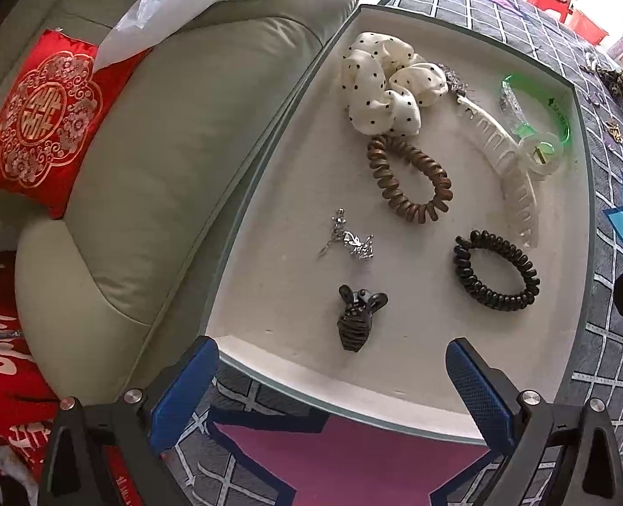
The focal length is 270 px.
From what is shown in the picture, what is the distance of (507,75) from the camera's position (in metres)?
0.15

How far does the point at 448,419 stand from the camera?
4.84 inches

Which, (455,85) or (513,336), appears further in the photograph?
(455,85)

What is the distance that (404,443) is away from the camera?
133 mm

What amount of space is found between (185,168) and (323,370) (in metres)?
0.31

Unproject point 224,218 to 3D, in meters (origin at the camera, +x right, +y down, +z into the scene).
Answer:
(-0.135, -0.054, 0.404)

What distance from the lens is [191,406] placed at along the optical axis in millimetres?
83

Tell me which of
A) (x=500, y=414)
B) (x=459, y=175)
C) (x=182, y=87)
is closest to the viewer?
(x=500, y=414)

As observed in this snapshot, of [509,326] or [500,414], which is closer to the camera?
[500,414]

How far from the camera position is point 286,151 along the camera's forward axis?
157 millimetres

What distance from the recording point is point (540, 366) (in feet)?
0.40

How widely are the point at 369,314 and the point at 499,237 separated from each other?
3.66 inches

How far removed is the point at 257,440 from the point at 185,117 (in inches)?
15.43

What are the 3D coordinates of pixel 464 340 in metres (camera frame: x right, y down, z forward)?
(0.063, 0.037, 0.096)

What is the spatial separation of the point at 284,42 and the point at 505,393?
0.48 m

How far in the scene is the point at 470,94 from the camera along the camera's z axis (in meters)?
0.16

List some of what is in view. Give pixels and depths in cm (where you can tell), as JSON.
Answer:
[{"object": "dotted scrunchie", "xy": [385, 83], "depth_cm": 14.6}, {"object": "green bangle", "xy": [544, 104]}, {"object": "brown coil tie", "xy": [409, 179]}, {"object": "black coil tie", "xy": [495, 276]}, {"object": "green sofa", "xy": [174, 156], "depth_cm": 32.2}, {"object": "shallow white box", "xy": [283, 189], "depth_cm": 16.8}]

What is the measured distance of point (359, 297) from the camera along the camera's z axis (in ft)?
0.46
